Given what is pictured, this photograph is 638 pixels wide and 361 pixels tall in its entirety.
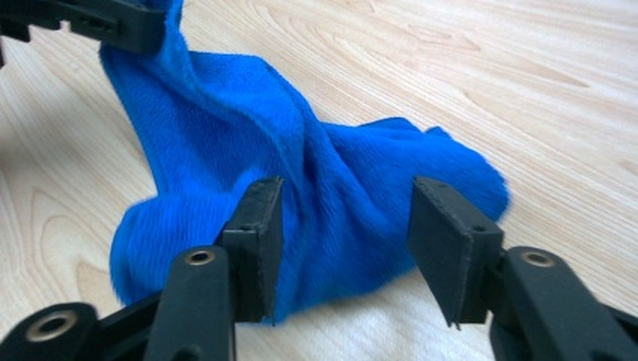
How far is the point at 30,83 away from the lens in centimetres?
27.5

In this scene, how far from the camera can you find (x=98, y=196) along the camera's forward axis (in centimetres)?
19.3

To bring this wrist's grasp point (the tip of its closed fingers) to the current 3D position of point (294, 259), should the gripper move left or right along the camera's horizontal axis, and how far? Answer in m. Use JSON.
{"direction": "left", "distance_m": 0.018}

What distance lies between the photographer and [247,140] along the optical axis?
172 mm

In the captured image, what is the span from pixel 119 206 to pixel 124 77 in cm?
7.3

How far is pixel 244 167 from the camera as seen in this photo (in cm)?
17.3

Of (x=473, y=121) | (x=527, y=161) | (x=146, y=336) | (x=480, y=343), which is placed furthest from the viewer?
(x=473, y=121)

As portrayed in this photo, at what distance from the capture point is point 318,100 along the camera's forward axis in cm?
22.4

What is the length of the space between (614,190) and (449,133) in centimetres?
8.4

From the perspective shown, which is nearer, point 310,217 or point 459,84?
point 310,217

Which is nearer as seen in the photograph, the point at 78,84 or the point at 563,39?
the point at 563,39

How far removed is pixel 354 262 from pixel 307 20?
23.5 cm

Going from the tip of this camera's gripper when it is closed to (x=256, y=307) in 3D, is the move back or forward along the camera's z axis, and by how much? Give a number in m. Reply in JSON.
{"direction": "back", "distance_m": 0.038}

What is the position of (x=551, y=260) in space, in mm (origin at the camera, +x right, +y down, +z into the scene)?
(46, 16, 64)

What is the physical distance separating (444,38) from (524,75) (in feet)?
0.219

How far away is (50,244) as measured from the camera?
0.177m

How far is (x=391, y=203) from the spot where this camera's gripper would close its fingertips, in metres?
0.033

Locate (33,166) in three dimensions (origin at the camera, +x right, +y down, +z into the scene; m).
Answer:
(-0.188, -0.009, 0.215)

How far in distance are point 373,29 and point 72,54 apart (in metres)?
0.272

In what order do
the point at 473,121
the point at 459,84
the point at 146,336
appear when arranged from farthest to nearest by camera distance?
1. the point at 459,84
2. the point at 473,121
3. the point at 146,336

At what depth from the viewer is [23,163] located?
0.712ft

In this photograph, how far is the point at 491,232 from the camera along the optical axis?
6.8 cm

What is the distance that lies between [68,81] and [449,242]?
32.3cm

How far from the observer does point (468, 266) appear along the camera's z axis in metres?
0.070

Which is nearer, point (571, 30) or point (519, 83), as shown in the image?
point (519, 83)

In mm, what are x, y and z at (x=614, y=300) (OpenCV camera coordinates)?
(121, 49, 133)

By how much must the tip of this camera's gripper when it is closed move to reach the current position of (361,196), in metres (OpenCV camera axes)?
(0.010, 0.000, 0.030)
